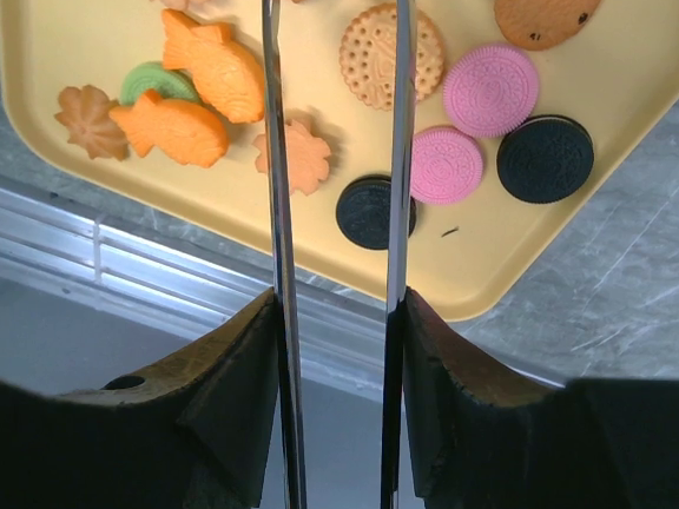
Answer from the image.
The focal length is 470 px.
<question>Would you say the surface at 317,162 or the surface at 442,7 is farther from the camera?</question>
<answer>surface at 317,162</answer>
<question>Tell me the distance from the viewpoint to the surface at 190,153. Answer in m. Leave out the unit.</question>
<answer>0.241</answer>
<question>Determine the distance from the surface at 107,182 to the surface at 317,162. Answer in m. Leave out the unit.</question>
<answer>0.134</answer>
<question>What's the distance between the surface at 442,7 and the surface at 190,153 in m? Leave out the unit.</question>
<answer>0.142</answer>
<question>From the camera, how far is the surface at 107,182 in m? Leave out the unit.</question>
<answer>0.282</answer>
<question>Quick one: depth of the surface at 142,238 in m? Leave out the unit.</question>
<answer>0.323</answer>
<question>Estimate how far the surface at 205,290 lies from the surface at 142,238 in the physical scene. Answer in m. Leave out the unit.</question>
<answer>0.057</answer>
